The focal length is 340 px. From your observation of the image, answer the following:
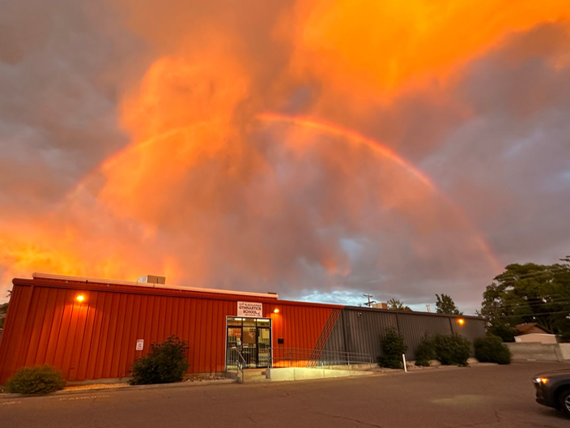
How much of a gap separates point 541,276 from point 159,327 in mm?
55883

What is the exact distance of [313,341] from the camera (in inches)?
885

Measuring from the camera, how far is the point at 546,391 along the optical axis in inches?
345

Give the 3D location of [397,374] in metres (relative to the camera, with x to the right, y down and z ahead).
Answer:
(6.27, 9.24, 20.12)

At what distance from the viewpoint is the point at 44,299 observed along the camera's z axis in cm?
1383

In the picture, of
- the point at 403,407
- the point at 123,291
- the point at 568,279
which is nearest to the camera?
the point at 403,407

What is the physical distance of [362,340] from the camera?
82.0 feet

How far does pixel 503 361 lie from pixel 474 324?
4.71 m

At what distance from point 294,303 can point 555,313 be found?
146 ft

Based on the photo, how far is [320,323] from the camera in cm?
2320

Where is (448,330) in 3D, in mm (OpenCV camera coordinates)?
(14359, 10502, 32099)

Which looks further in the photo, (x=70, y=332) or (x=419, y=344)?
(x=419, y=344)

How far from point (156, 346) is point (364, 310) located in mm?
15874

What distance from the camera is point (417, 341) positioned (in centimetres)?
2900

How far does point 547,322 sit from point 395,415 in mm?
54585

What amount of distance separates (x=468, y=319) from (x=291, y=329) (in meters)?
21.9

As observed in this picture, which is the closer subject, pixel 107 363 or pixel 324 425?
pixel 324 425

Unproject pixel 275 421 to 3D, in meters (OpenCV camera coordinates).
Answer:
(-0.25, 4.71, 7.62)

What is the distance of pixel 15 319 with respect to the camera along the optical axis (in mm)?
12942

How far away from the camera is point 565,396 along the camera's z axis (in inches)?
334

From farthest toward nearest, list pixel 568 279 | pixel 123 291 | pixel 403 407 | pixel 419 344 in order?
pixel 568 279, pixel 419 344, pixel 123 291, pixel 403 407

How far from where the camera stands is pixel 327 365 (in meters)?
22.3

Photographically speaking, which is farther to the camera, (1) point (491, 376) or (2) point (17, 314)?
(1) point (491, 376)
